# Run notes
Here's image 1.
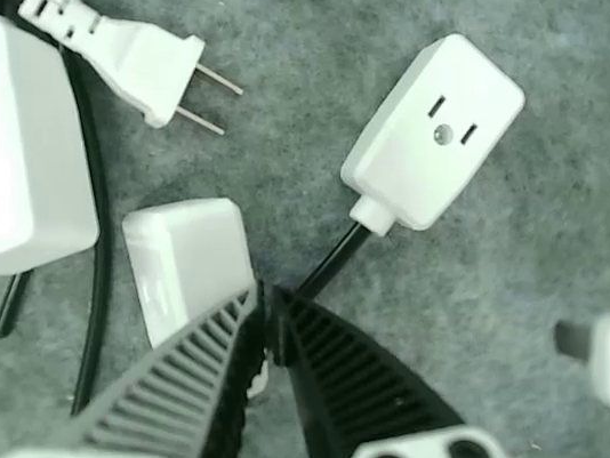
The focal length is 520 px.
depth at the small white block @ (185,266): 11 cm
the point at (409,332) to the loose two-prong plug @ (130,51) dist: 9 cm
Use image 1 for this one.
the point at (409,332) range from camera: 14 cm
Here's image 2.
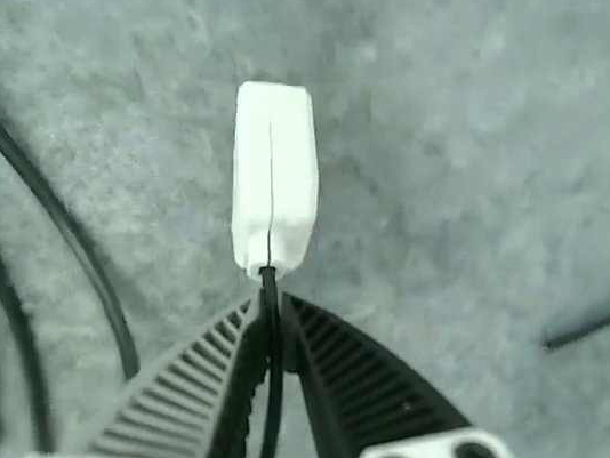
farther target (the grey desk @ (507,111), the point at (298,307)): the grey desk @ (507,111)
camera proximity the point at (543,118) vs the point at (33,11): the point at (33,11)
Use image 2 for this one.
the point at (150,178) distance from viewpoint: 16 cm
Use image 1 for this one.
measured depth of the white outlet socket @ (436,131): 12 cm
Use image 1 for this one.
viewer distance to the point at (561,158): 13 cm
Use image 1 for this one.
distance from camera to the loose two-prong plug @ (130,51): 11 cm
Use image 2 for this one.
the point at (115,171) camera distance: 16 cm
